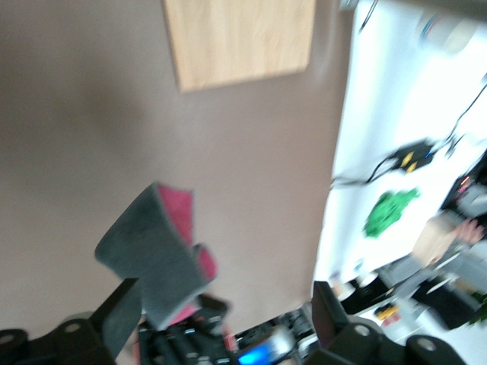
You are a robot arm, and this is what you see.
Q: Measured only along the gripper's pointing direction, how far away from the fingertips is the cloth seen at (151, 251)? [cm] Just the number.
A: 10.2
Q: How far is the cloth seen at (151, 251) displaced sideways from the gripper fingers? [cm] Just the number. Count right as positive.
A: -7.5
